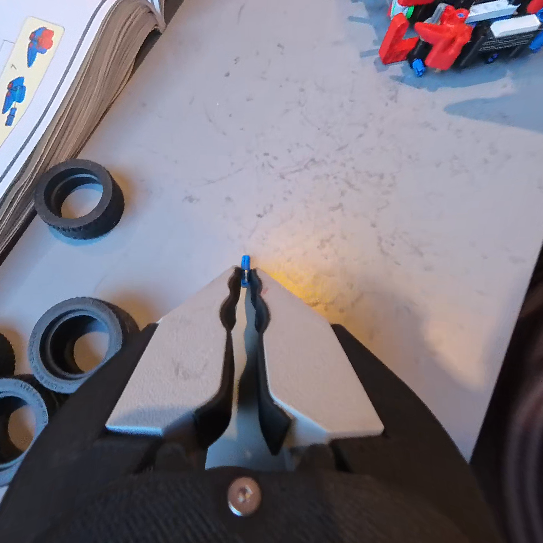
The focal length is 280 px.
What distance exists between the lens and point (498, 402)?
0.17 meters

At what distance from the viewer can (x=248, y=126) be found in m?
0.19

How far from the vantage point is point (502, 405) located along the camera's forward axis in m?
0.17

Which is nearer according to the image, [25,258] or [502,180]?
[25,258]

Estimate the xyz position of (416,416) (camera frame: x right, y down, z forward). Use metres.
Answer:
(0.034, 0.035, 0.068)

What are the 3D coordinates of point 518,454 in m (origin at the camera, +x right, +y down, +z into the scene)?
(0.132, 0.100, 0.158)

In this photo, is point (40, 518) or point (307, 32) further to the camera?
point (307, 32)

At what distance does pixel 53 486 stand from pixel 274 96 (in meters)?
0.21

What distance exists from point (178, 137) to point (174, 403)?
0.17 metres

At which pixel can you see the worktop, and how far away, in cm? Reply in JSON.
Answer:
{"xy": [293, 186], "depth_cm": 17.5}

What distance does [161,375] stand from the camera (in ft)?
0.24

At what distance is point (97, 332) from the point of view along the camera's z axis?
0.14 metres

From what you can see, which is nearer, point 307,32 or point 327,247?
point 327,247

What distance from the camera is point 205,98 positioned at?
0.19 metres

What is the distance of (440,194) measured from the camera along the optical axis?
18.0cm

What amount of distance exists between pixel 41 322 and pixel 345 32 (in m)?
0.26

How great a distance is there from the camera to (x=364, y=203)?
17.5 cm
